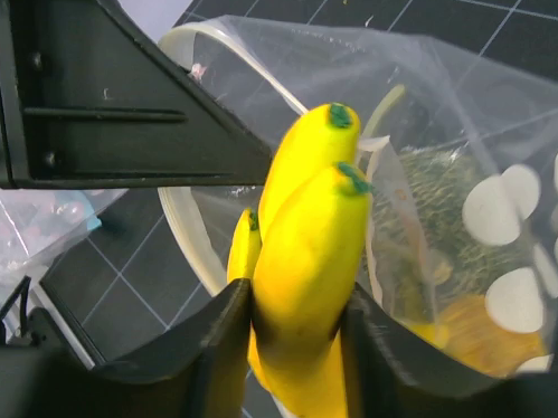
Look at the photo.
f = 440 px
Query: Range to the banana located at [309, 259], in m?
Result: Maybe 0.099 m.
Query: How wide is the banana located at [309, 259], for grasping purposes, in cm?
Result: The banana located at [309, 259]: about 2.6 cm.
